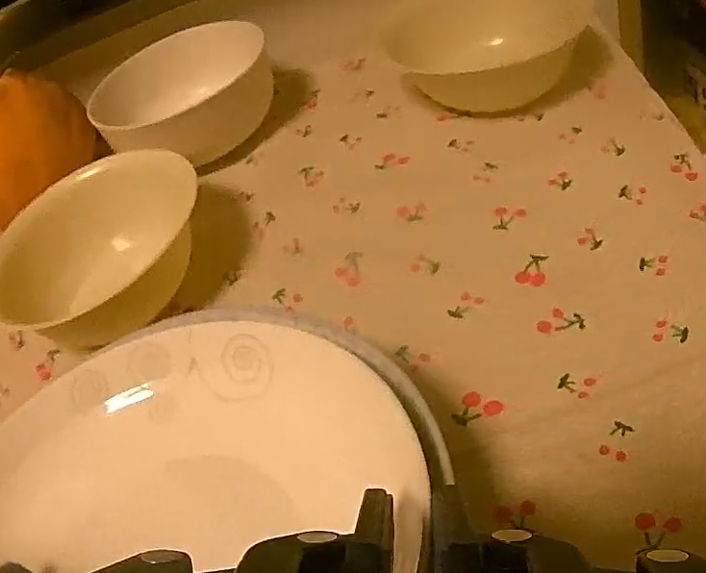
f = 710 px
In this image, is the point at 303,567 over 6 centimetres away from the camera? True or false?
True.
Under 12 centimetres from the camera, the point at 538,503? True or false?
False.
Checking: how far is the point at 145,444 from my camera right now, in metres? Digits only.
0.215
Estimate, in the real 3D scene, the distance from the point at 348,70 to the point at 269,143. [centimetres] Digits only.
7.8
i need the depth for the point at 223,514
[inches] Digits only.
7.8
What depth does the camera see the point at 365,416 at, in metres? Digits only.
0.180
